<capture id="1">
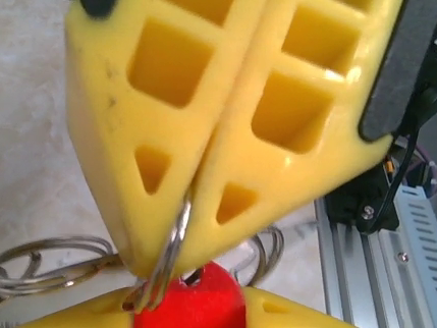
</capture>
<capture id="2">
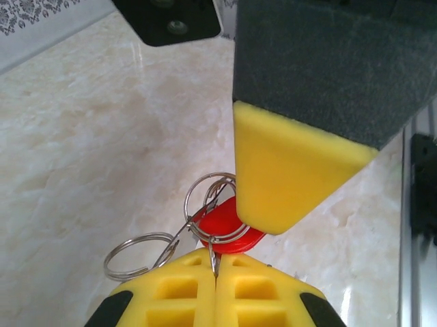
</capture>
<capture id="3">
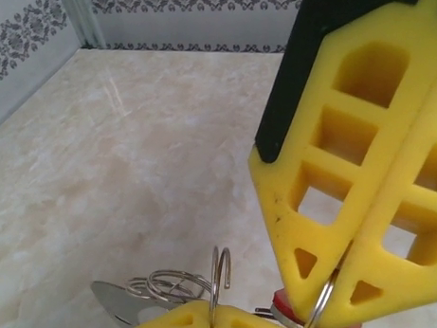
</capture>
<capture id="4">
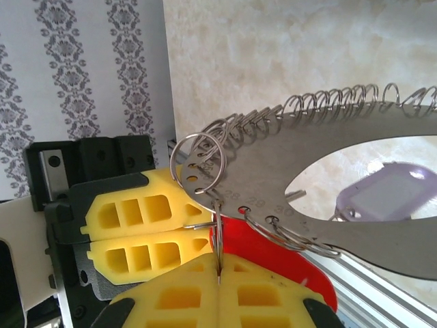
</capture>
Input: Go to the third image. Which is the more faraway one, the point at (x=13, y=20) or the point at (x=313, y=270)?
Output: the point at (x=13, y=20)
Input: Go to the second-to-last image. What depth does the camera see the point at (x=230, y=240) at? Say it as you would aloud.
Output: thirty-eight centimetres
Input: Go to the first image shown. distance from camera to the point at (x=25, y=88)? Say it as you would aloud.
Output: forty-four centimetres
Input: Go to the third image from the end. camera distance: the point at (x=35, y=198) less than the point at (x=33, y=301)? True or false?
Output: false
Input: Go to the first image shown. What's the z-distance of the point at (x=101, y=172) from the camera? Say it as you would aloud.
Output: six centimetres
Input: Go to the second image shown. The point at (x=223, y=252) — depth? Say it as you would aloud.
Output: nine centimetres
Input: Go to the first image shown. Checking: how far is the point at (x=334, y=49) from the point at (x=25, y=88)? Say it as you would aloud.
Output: forty-five centimetres
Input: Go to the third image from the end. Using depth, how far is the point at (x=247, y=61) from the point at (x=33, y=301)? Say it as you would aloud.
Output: thirty-two centimetres
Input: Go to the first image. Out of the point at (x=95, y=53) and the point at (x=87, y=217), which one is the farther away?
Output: the point at (x=87, y=217)
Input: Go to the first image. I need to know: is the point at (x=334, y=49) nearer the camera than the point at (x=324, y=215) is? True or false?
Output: true
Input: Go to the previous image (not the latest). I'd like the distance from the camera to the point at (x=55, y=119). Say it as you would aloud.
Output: fifty-nine centimetres
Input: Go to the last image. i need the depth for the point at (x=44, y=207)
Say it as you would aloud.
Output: thirteen centimetres
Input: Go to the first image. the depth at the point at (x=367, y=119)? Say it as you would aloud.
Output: six centimetres
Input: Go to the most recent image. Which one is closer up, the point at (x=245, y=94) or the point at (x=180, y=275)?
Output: the point at (x=180, y=275)
